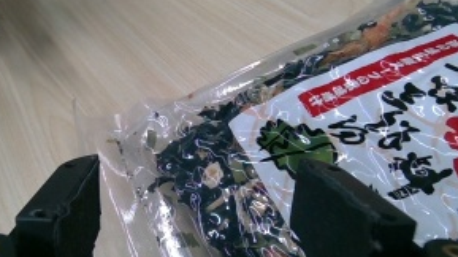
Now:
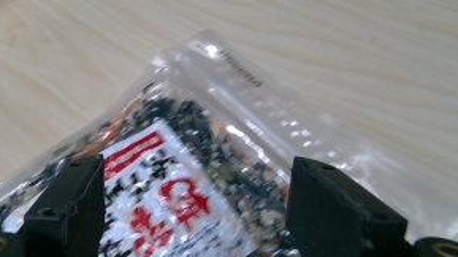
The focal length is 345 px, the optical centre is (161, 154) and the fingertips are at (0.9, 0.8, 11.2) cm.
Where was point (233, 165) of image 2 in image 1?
out of view
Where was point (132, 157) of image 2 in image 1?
[426, 60]
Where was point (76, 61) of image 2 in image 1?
out of view
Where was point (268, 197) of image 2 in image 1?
out of view
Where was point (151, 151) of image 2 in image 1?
[456, 54]
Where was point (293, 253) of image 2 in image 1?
out of view
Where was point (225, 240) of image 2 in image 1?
out of view
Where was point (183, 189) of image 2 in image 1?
out of view
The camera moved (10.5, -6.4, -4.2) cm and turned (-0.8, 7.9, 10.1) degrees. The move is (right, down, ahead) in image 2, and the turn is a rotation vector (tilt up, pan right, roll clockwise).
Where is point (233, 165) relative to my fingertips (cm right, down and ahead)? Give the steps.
In image 1: out of view, so can't triangulate
Depth ≈ 20.0 cm
Right of the camera = (x - centre x) * depth / focal length = (233 - 161) * 20.0 / 345 = 4.2 cm
Down from the camera = (y - centre y) * depth / focal length = (165 - 154) * 20.0 / 345 = 0.6 cm
From the fingertips = (right, down, depth) - fingertips = (4.2, 0.6, 20.0) - (0.9, 0.8, 11.2) = (3.3, -0.2, 8.8) cm
Would closing now pinch that exact spot? no
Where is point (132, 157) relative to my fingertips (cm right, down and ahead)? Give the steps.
In image 1: (426, 60)
Lens distortion: small
Without the rotation = (426, 60) rotated by (0.8, -7.9, -10.1) degrees = (340, 26)
Shift in x = 340 - 132 = 208 px
Pixels from centre = 340 - 161 = 179 px
Depth = (focal length * move right - pixels from centre * move ahead) / shift = (345 * 10.5 - 179 * (-4.2)) / 208 = (3622.5 - (-751.8)) / 208 = 4374.3 / 208 = 21.0 cm
Right of the camera = (x - centre x) * depth / focal length = (132 - 161) * 21.0 / 345 = -1.8 cm
Down from the camera = (y - centre y) * depth / focal length = (157 - 154) * 21.0 / 345 = 0.2 cm
From the fingertips = (right, down, depth) - fingertips = (-1.8, 0.2, 21.0) - (0.9, 0.8, 11.2) = (-2.7, -0.6, 9.8) cm
Would closing now pinch that exact spot? no
